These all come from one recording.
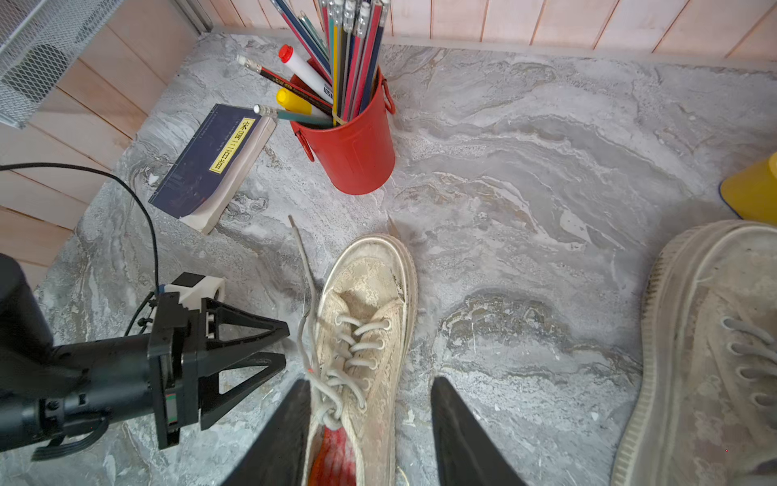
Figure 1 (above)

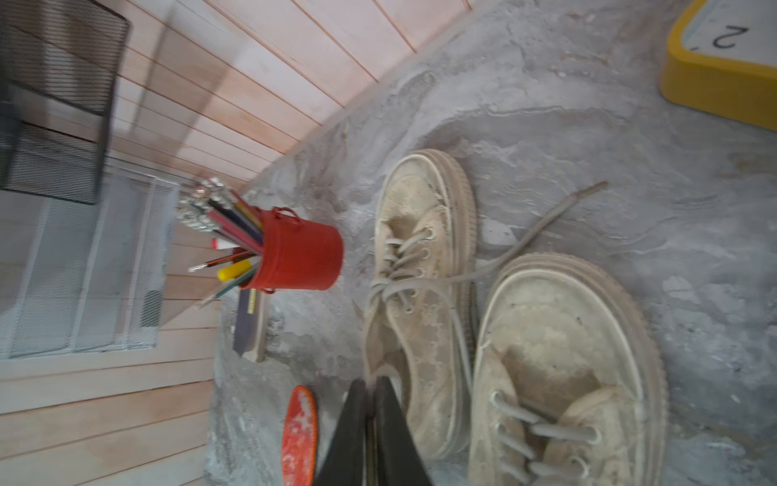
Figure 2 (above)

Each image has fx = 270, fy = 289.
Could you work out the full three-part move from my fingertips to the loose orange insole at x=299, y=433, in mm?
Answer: left: 105 mm, then down: 312 mm, then forward: 166 mm
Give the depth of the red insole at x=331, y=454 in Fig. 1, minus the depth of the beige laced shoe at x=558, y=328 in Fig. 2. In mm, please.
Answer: 47 mm
